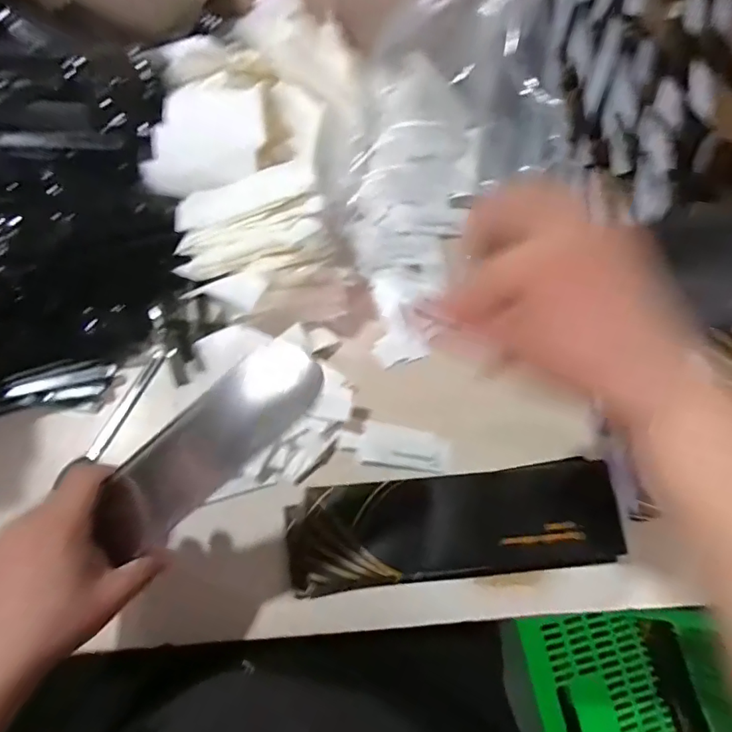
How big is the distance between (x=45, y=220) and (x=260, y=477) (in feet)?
0.99

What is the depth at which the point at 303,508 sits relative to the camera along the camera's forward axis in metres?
0.46

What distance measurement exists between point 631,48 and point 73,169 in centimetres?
50.1

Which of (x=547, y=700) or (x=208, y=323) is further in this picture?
(x=547, y=700)

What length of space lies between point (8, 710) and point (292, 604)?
206mm

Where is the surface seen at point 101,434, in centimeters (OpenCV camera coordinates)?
(-24.9, 6.5, 48.0)

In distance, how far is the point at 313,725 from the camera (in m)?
0.39

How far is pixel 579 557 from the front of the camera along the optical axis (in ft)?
1.50

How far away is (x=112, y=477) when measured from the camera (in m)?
0.33

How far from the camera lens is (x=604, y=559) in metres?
0.46

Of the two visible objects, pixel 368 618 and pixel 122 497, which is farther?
pixel 368 618

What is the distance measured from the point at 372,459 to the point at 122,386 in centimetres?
25.1

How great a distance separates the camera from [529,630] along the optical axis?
0.92 m

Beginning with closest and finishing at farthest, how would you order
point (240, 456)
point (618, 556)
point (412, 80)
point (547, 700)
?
point (240, 456), point (618, 556), point (412, 80), point (547, 700)

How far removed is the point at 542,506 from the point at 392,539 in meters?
0.14

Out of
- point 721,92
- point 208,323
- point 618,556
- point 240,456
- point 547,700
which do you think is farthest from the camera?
point 547,700

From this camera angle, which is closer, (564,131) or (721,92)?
(721,92)

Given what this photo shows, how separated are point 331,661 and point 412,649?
0.07m

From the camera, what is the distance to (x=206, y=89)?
0.49 m

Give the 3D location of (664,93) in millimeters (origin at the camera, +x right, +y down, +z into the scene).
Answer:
(244, -221, 427)

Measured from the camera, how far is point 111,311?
1.645 ft

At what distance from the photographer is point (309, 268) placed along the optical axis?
478 millimetres

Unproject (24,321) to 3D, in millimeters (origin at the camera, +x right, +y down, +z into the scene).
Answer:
(-307, -40, 462)
